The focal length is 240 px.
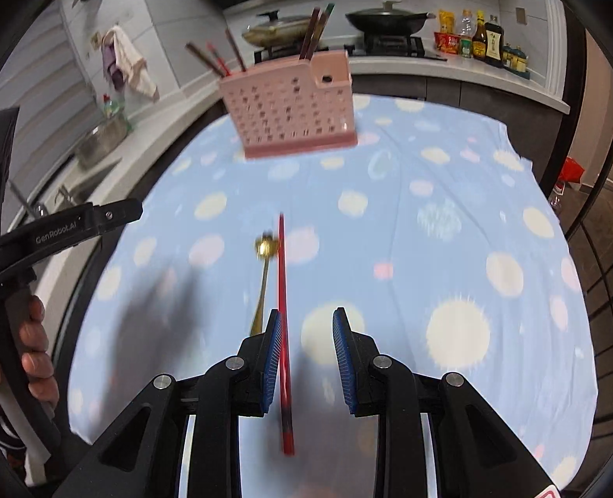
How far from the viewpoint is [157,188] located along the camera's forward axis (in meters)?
0.390

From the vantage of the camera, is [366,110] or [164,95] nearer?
[366,110]

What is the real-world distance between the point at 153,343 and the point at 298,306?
165 millimetres

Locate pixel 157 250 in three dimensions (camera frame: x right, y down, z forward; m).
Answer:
(-0.206, 0.001, 0.290)

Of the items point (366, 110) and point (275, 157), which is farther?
point (366, 110)

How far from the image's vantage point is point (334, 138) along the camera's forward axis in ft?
1.106

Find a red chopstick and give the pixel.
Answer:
(283, 307)

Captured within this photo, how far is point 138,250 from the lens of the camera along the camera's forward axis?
0.987ft

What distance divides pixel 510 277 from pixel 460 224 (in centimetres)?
8.0

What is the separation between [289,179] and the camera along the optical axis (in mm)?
316

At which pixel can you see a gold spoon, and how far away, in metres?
[264,268], 0.237 metres

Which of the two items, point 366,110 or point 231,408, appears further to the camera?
point 366,110

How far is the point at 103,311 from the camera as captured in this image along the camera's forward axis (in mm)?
248

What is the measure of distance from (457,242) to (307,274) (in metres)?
0.156

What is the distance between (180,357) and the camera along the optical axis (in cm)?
19.3

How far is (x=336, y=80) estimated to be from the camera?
29.9 cm

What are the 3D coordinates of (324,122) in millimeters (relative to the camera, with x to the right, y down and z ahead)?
(25, -183, 316)

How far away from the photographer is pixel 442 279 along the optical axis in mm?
192

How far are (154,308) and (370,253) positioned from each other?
0.802 ft
